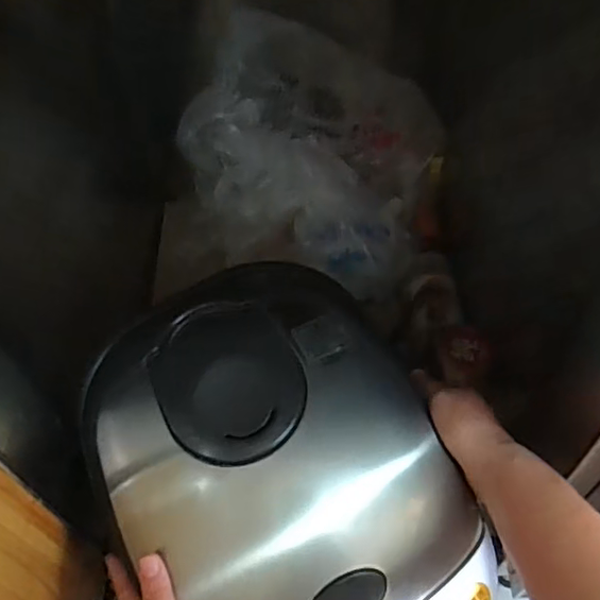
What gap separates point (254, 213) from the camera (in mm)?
748

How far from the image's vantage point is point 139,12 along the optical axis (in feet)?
2.54

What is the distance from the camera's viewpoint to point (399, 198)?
82.5 centimetres

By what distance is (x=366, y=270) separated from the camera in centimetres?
73.0

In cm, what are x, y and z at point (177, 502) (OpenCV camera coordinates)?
(-10.3, 17.1, 52.1)

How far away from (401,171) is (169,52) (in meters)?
0.35

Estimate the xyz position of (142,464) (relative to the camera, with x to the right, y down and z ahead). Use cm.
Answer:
(-12.5, 13.1, 49.4)

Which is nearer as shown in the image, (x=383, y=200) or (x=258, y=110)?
(x=258, y=110)

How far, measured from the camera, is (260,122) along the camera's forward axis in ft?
2.12

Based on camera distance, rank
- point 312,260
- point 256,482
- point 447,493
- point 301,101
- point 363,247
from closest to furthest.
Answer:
point 447,493
point 256,482
point 301,101
point 363,247
point 312,260

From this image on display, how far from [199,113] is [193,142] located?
0.121 feet

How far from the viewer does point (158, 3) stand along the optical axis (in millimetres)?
787

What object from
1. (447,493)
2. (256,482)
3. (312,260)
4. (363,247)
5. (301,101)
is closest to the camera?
(447,493)

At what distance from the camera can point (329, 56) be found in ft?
2.22

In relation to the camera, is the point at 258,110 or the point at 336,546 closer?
the point at 336,546

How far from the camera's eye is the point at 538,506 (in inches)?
14.90

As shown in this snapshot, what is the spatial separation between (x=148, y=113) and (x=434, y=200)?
40.4cm

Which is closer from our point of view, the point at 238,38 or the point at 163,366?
the point at 163,366

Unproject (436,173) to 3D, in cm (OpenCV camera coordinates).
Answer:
(18.3, -16.8, 82.0)

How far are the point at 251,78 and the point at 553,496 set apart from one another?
1.561 ft

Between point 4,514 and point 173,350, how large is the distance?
155 millimetres

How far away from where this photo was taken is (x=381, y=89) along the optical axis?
73.1 cm

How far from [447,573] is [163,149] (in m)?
0.66
